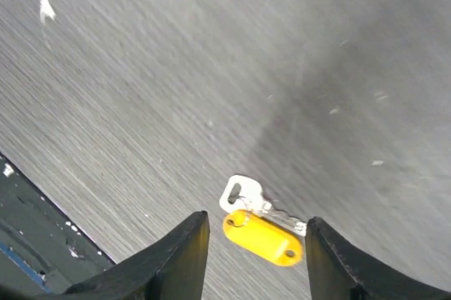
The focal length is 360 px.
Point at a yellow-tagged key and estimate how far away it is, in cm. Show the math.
Position in the image: (250, 232)
Opposite edges: (254, 253), (271, 222)
Size in the image = √((271 − 254)² + (253 − 222)²) = 35 px
Physical size ≈ 2.1 cm
Distance = focal length × physical size ÷ size in the image = 360 × 2.1 ÷ 35 = 21.6 cm
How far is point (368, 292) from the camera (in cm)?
6.8
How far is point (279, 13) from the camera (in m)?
0.17
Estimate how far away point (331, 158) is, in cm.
18.8
